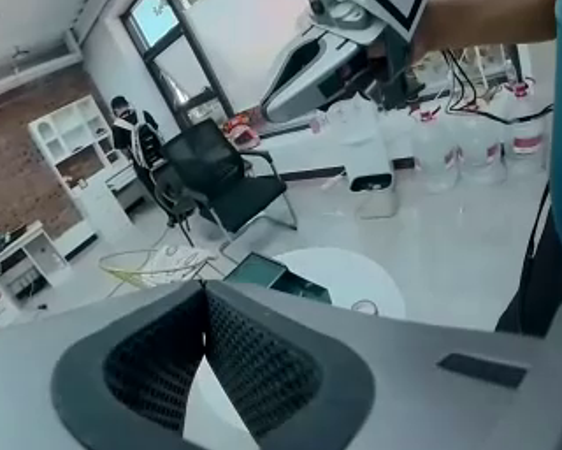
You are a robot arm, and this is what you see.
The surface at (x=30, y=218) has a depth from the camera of 101 inches.
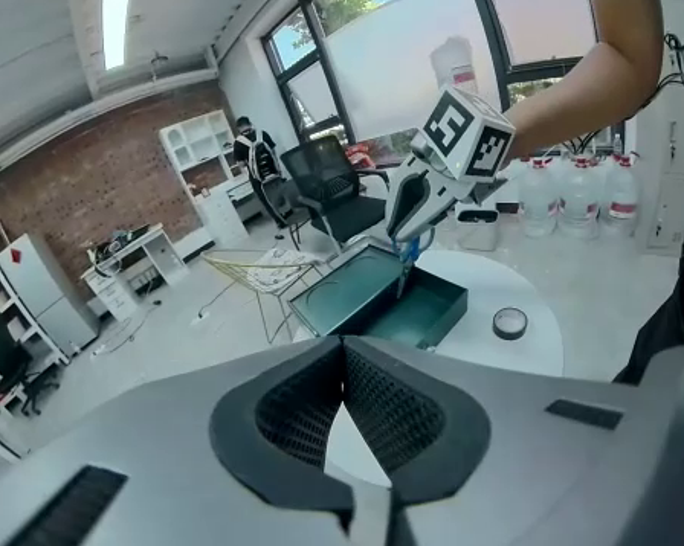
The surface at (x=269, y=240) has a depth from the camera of 114 inches.
